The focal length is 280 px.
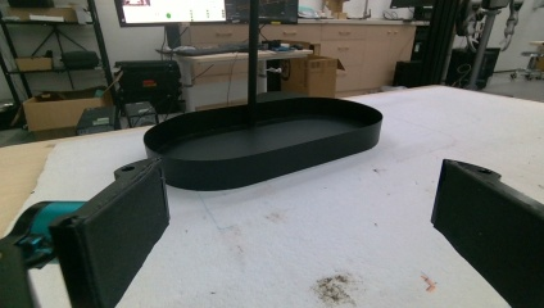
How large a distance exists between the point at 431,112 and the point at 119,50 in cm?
305.7

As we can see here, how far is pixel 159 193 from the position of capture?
3.61 inches

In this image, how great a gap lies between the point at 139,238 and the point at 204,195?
17.0 cm

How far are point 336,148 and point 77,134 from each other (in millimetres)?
1410

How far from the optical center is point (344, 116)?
1.403 feet

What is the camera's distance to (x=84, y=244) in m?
0.06

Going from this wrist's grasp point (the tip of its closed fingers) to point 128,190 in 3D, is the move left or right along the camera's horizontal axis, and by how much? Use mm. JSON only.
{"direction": "left", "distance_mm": 46}

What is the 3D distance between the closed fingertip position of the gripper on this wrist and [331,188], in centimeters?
15.1

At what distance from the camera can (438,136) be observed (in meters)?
0.37

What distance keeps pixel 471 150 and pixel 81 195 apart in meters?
0.42

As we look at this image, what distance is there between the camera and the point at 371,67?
10.448 ft

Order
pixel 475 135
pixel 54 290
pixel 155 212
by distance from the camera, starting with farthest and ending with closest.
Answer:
1. pixel 475 135
2. pixel 54 290
3. pixel 155 212

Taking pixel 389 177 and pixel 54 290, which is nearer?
pixel 54 290

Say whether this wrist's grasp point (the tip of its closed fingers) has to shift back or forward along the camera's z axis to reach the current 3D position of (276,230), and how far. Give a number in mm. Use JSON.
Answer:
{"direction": "forward", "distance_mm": 89}

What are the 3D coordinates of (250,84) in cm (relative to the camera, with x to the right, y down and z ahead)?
(-2.9, -9.5, 37.9)

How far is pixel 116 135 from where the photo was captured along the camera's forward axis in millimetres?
382

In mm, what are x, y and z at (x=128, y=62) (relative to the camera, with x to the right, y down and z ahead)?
(-1251, -803, 2419)

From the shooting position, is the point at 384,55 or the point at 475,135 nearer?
the point at 475,135

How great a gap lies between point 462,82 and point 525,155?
368.3 centimetres

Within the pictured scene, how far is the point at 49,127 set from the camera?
2032 mm

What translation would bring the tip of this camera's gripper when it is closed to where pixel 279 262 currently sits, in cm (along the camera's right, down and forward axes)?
(-0.5, 6.1, 6.2)

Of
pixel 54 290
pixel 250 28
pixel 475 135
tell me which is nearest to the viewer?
pixel 54 290

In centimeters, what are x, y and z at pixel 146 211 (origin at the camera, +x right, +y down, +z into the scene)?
(-3.7, 1.7, 8.2)

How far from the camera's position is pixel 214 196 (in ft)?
0.80

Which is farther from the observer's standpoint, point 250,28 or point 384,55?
point 384,55

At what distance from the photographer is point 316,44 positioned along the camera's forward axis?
105.62 inches

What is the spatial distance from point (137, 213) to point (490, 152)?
38.9 cm
